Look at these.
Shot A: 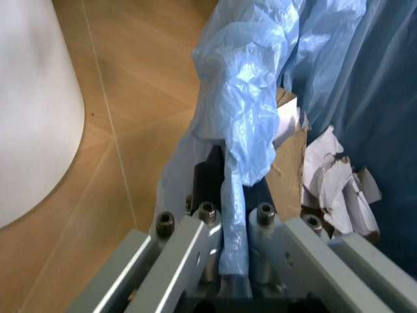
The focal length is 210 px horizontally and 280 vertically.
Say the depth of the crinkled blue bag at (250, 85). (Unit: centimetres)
From where the picture was taken, the crinkled blue bag at (250, 85) is about 11.0 cm away.
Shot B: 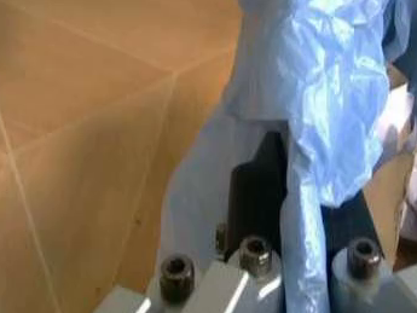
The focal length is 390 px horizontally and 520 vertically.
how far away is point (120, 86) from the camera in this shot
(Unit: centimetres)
The image puts point (120, 86) at a depth of 48.8 cm.
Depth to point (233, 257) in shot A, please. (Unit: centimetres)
The image puts point (233, 257) in shot A at a depth of 9.1 cm.
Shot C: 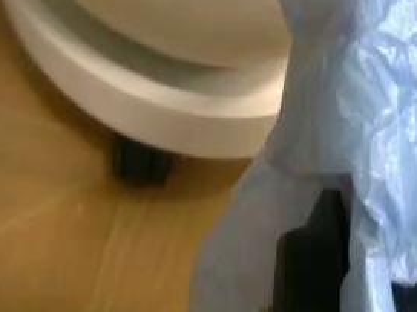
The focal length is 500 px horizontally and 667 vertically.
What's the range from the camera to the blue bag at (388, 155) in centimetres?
In this image, the depth of the blue bag at (388, 155) is roughly 9.9 cm.
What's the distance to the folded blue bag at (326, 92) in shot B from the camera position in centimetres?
Relative to the camera, the folded blue bag at (326, 92) in shot B sits at a depth of 10.0 cm.
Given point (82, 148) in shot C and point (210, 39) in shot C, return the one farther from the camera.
Of the two, point (82, 148) in shot C and point (210, 39) in shot C, the farther is point (82, 148) in shot C.
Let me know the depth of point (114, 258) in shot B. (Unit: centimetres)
The depth of point (114, 258) in shot B is 42.1 cm.
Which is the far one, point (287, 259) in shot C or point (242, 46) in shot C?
From the camera's viewpoint, the farther of point (287, 259) in shot C and point (242, 46) in shot C is point (242, 46) in shot C.
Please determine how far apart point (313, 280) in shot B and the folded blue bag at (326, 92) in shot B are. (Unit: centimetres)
A straight line from point (313, 280) in shot B to the folded blue bag at (326, 92) in shot B would be 3.7 cm long.
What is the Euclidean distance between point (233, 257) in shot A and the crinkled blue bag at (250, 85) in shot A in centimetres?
Straight-line distance, point (233, 257) in shot A to the crinkled blue bag at (250, 85) in shot A: 6.4 cm.
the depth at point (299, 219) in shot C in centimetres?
From where the picture was taken, point (299, 219) in shot C is about 12.5 cm away.
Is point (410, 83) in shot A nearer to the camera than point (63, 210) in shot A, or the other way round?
In the depth comparison of point (63, 210) in shot A and point (410, 83) in shot A, the closer one is point (410, 83) in shot A.
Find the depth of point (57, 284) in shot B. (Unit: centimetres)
The estimated depth of point (57, 284) in shot B from the camera is 40.7 cm.
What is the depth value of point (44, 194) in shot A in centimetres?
From where the picture was taken, point (44, 194) in shot A is about 38.0 cm away.
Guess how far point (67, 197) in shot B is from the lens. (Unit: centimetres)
Relative to the camera, point (67, 197) in shot B sits at a depth of 43.8 cm.
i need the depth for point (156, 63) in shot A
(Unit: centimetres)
The camera is separated from point (156, 63) in shot A by 55.6 cm.
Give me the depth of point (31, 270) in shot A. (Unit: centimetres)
The range from the camera to point (31, 270) in shot A is 34.9 cm.
